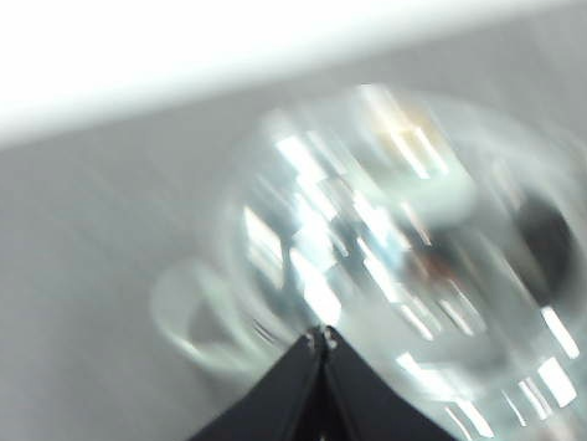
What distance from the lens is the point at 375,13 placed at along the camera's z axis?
2.885 feet

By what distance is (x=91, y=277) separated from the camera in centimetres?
52.0

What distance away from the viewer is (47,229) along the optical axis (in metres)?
0.58

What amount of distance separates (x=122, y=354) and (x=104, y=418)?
54mm

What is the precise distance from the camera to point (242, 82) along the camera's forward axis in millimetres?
768

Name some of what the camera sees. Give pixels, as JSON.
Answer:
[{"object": "lid", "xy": [411, 241]}]

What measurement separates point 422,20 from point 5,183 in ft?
2.02

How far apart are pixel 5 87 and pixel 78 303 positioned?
38.7cm

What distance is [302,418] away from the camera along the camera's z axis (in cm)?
9.6

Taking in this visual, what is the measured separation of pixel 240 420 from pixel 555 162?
34.2 centimetres

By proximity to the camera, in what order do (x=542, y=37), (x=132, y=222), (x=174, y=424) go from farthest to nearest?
(x=542, y=37) → (x=132, y=222) → (x=174, y=424)

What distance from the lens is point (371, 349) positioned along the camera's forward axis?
38.7cm

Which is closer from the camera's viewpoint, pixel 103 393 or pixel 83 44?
pixel 103 393

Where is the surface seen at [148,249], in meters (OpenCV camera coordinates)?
(-0.138, 0.027, 0.543)

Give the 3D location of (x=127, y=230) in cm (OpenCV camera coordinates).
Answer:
(-16.4, 1.0, 56.7)

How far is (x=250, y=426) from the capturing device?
85 millimetres

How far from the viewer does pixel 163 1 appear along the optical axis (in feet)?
2.47

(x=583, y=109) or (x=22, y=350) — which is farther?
(x=583, y=109)
